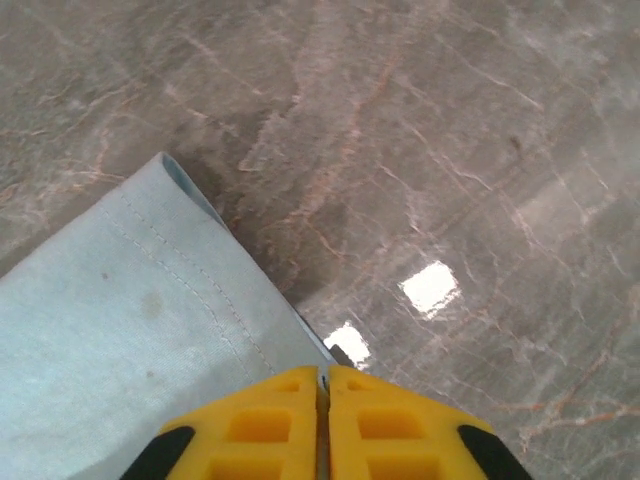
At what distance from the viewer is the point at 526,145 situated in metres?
0.128

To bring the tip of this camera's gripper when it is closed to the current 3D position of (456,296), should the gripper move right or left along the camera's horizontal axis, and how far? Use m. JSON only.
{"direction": "right", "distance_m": 0.046}

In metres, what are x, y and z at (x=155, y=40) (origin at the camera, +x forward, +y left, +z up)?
(0.108, 0.047, 0.055)

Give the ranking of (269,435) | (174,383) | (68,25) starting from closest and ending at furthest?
(269,435) → (68,25) → (174,383)

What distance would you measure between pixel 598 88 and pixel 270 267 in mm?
122

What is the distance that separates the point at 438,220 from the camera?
0.130 metres

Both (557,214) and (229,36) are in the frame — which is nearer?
(229,36)

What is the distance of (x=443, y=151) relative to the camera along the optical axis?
125mm

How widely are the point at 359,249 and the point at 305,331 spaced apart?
0.107ft

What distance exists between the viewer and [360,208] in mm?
126

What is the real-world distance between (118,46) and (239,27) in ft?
0.111

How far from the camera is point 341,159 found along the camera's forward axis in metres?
0.122

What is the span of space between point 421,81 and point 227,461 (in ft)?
0.364

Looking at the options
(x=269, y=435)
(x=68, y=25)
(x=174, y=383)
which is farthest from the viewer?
(x=174, y=383)

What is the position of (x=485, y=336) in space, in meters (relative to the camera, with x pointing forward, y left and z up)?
(0.143, -0.059, -0.037)

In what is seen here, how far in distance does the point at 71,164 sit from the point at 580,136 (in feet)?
0.527

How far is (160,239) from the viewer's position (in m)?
0.115

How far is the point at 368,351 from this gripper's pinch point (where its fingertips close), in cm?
4.8

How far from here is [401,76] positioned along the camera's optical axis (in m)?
0.118

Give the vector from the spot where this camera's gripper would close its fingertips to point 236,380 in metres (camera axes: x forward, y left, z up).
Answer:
(0.035, 0.029, -0.012)

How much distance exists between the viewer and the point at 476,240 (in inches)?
5.26

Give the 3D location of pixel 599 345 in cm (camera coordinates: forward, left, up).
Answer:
(15.0, -10.7, -4.2)

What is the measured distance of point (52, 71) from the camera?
10.7 cm

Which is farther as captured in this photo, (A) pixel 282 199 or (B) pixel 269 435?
(A) pixel 282 199

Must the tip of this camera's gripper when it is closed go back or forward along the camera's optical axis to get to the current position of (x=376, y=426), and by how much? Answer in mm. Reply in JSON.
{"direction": "back", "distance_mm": 22}

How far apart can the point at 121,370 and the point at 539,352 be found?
148mm
